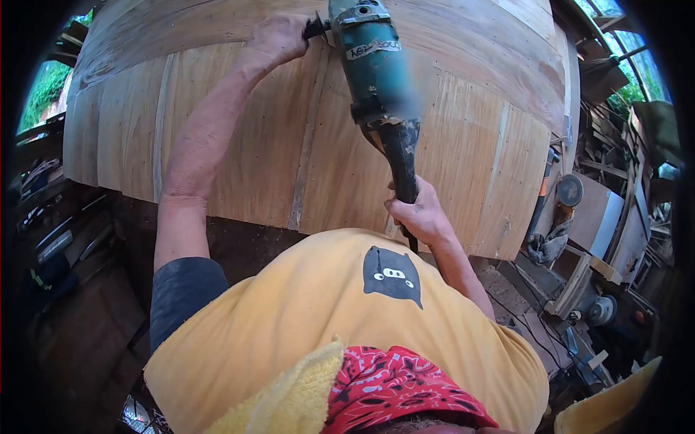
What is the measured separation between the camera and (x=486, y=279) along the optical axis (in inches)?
57.30

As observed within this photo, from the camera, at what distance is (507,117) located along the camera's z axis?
1.291ft

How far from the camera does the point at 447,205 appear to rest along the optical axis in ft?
1.533

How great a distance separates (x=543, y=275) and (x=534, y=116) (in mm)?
887

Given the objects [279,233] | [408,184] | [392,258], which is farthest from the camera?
[279,233]

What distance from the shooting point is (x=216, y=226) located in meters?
1.336

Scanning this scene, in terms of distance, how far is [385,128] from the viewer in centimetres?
29.6

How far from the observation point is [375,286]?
229 millimetres

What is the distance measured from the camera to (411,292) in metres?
0.228

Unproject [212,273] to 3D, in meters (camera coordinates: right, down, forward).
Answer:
(-0.150, 0.061, 0.205)

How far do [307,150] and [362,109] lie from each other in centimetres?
16.3

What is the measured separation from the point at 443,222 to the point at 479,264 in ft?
4.884

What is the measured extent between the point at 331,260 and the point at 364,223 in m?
0.215

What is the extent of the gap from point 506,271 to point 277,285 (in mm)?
1325

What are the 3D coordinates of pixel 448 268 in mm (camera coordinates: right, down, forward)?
(167, 85, 341)

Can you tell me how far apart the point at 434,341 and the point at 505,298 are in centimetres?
207.2

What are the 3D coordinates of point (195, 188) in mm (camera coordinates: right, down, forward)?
(-201, -38, 240)

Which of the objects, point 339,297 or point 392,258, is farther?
point 392,258

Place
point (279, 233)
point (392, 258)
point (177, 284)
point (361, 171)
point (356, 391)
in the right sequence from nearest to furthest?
point (356, 391)
point (177, 284)
point (392, 258)
point (361, 171)
point (279, 233)

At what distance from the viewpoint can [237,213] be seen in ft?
1.531

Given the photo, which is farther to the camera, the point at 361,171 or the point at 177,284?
the point at 361,171

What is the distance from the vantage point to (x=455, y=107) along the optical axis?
1.291ft
